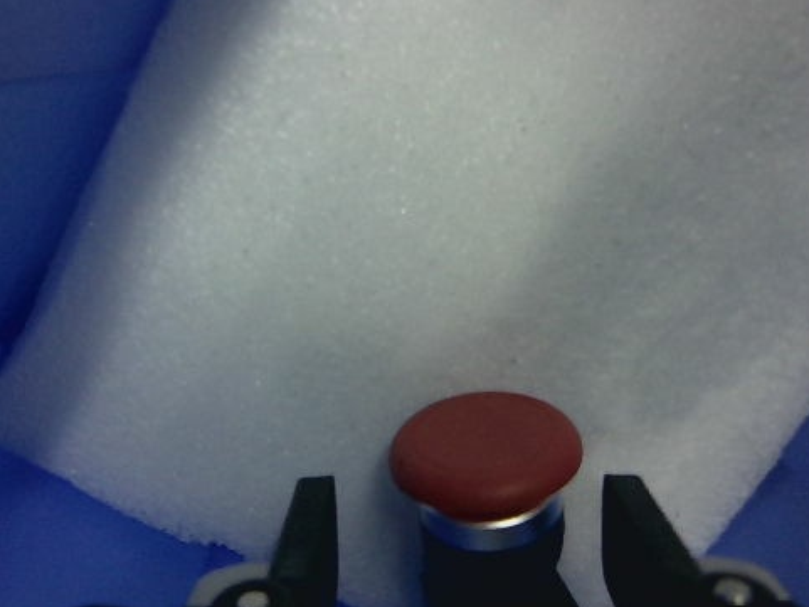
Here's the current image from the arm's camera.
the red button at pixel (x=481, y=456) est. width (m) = 0.037
